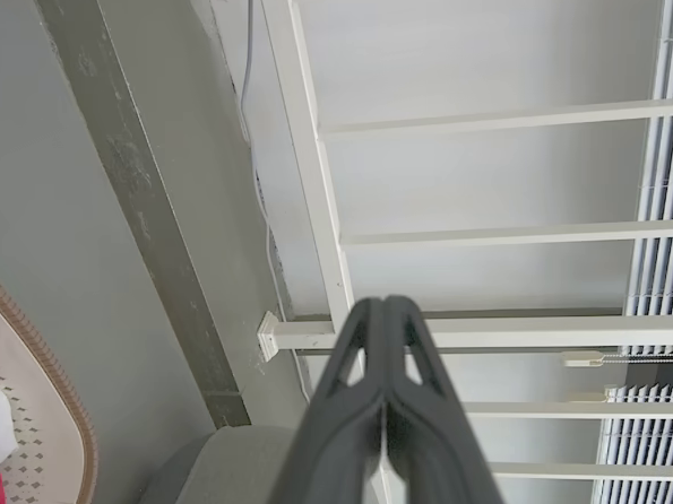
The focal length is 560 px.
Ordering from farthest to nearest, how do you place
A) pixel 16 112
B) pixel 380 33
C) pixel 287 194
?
pixel 287 194 > pixel 380 33 > pixel 16 112

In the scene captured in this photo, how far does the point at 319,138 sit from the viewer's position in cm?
82.0

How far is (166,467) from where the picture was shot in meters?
0.74

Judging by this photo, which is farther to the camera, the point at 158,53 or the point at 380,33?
the point at 380,33

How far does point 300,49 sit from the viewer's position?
2.483 ft

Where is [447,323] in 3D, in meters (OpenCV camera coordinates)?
(0.201, 0.129, 0.985)

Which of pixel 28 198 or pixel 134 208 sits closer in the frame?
pixel 28 198

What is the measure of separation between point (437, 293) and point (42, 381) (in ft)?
2.60

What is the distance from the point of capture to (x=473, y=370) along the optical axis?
120.2 centimetres

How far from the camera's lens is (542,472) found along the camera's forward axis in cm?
112.6

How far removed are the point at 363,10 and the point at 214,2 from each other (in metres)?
0.25

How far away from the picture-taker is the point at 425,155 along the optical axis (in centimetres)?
100.8

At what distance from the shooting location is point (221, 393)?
37.23 inches

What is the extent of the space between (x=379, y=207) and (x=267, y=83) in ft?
1.01

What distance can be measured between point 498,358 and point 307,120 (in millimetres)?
682

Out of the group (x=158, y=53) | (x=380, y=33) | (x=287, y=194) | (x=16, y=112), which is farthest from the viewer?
(x=287, y=194)

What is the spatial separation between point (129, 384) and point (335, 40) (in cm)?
65.0

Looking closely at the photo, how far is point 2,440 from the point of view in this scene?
0.47 m

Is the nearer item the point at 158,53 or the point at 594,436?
the point at 158,53

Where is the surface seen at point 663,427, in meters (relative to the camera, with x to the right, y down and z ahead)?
(0.651, 0.349, 1.037)

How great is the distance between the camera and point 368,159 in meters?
1.05

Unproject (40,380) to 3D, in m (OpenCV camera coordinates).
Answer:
(-0.244, 0.106, 0.455)

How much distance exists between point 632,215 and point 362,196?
504 millimetres
